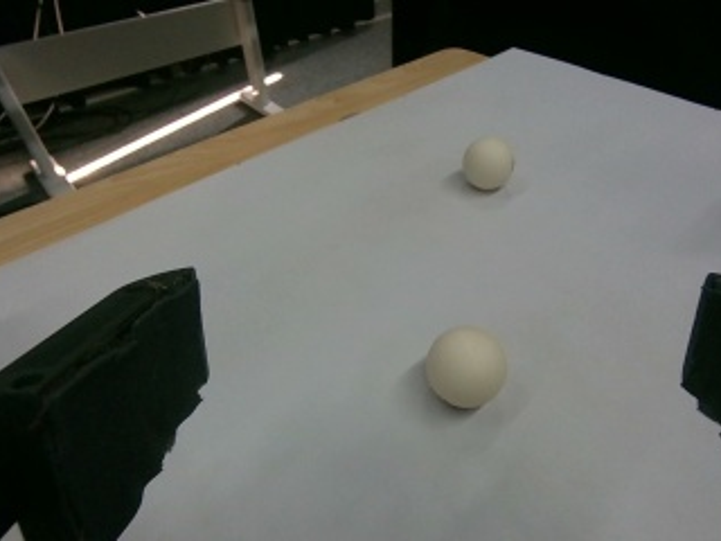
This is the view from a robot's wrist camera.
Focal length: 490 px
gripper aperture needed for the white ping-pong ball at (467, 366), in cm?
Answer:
3.8
